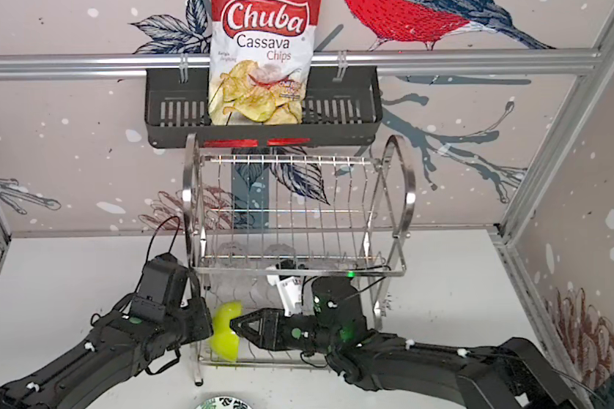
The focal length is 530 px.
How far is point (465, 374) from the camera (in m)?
0.542
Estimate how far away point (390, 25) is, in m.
0.934
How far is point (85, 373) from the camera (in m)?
0.562
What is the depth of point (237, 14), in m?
0.839
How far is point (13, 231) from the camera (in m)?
1.269
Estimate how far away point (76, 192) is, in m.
1.192
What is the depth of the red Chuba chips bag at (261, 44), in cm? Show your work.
Actual span ≈ 16.9 cm
Opposite edges: (209, 44), (313, 44)
Span in the image = 313 - 209 = 104 px
Depth = focal length × actual span / span in the image = 530 × 16.9 / 104 = 86.1 cm
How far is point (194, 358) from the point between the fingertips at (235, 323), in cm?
9.5
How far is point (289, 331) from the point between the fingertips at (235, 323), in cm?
11.6
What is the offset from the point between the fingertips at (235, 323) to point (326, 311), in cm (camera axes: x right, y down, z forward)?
12.9, -3.1, -14.5
